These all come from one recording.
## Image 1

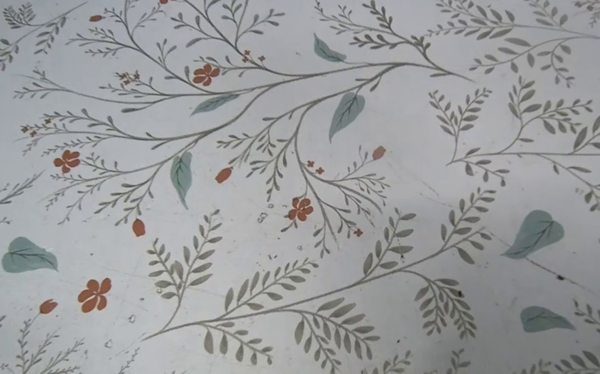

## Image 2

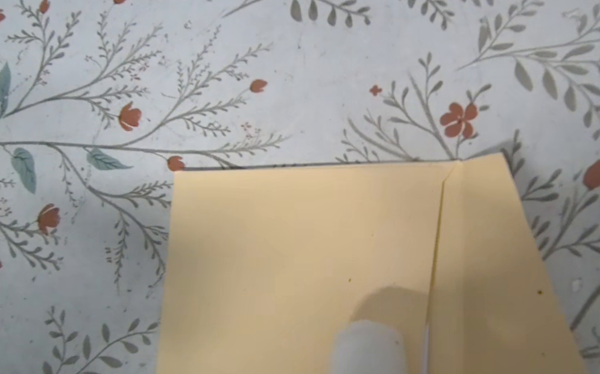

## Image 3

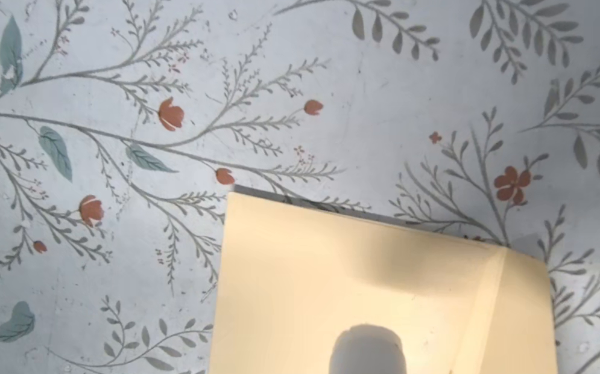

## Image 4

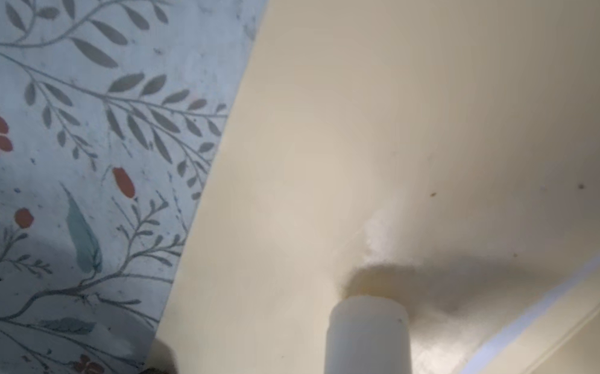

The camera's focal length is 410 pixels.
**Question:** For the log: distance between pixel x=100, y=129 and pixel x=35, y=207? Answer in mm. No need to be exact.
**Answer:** 45 mm

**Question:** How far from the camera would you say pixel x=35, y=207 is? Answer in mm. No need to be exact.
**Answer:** 158 mm

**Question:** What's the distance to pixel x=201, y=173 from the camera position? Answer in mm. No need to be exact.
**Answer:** 128 mm

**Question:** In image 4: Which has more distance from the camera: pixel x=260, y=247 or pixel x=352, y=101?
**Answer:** pixel x=260, y=247

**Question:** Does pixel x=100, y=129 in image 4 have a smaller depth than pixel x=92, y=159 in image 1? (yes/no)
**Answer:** yes

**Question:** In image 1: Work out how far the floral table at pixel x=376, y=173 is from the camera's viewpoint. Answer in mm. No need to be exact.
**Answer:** 214 mm

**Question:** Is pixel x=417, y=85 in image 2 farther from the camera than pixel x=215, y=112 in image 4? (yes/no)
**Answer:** yes

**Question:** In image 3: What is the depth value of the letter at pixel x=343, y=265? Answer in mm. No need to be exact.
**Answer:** 159 mm

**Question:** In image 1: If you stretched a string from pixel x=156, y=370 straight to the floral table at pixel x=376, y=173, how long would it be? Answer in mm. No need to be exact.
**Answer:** 137 mm

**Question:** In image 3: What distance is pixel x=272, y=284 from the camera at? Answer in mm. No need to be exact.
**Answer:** 168 mm

